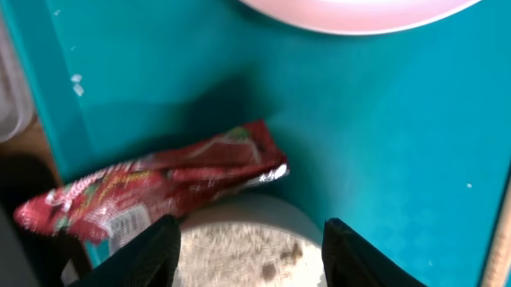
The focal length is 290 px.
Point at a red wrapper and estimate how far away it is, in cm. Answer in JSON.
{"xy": [106, 206], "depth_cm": 14.7}
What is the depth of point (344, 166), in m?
0.17
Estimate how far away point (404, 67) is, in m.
0.15
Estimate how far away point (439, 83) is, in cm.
15.0
